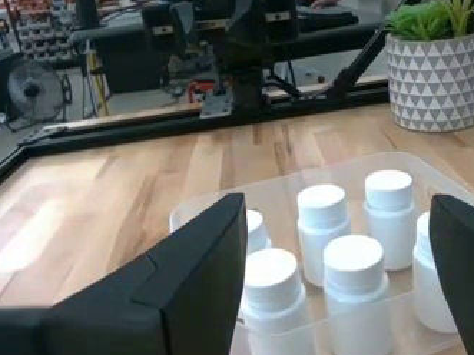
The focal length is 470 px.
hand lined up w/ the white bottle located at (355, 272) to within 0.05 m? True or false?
false

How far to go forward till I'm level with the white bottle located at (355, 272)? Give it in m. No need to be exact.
0.13

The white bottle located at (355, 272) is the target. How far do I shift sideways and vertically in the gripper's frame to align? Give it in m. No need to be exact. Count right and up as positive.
[0.02, -0.12]

